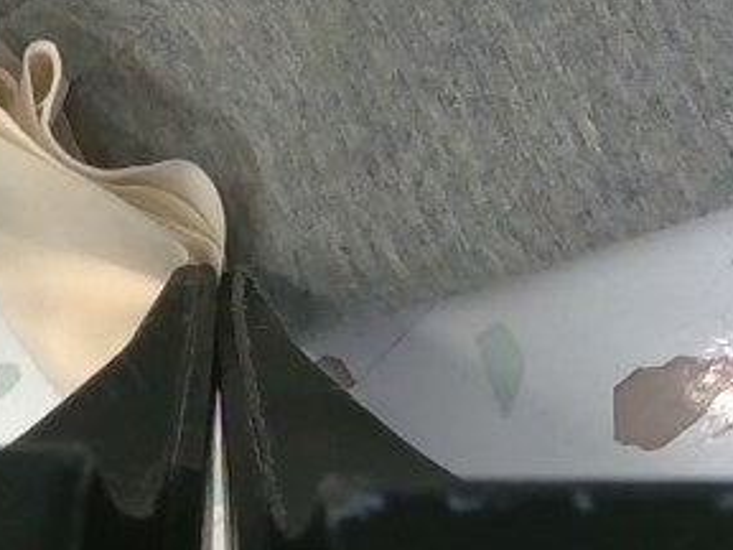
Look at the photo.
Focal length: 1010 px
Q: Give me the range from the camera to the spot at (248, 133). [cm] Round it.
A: 14 centimeters
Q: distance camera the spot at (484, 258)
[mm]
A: 145 millimeters
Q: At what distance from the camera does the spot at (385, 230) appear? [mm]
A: 145 millimeters
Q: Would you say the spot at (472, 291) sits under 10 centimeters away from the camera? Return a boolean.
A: false
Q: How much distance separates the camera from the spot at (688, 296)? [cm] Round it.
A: 15 centimeters
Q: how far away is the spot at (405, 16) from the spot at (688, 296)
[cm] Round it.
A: 6 centimeters
